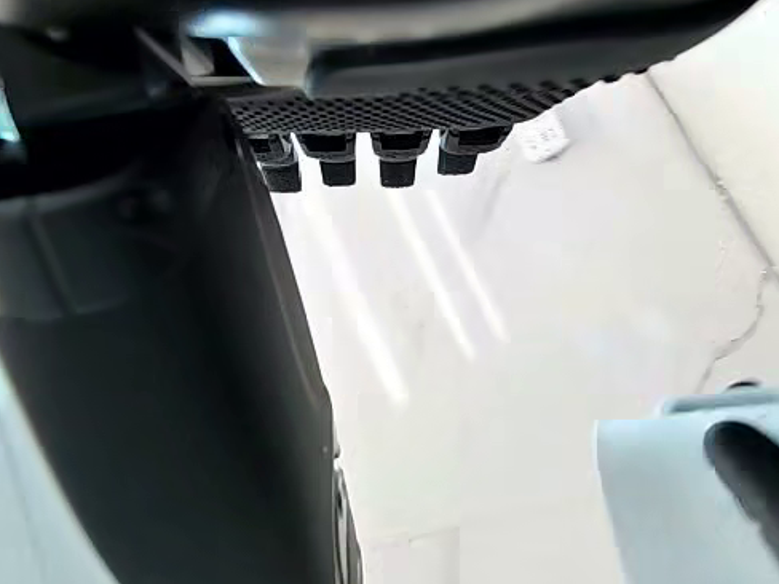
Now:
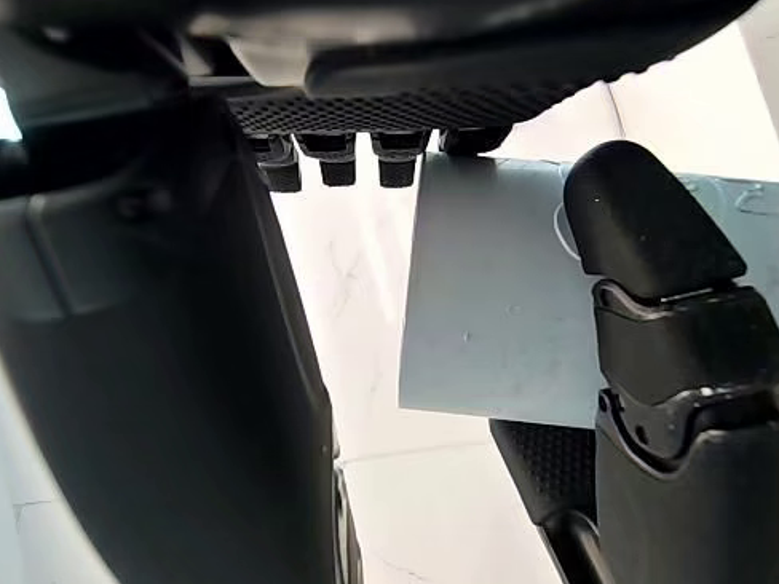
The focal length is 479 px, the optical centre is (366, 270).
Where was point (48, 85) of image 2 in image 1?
on the gripper
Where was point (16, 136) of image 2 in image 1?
on the gripper
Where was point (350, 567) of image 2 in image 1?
on the gripper
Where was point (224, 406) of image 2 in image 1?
on the gripper
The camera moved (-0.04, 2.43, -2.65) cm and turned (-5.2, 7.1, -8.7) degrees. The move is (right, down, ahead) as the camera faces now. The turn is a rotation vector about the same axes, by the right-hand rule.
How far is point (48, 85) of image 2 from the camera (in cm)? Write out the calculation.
Same point in image 1: it moves with the camera, so can't triangulate
Depth: about 4.6 cm
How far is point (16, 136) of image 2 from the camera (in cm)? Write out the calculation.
Same point in image 1: it moves with the camera, so can't triangulate
Depth: about 4.7 cm
